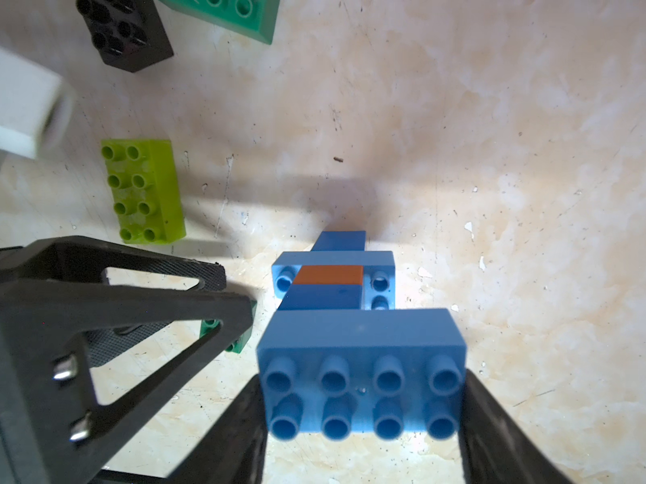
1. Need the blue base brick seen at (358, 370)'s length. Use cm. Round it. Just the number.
6
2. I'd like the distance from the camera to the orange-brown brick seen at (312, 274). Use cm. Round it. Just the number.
13
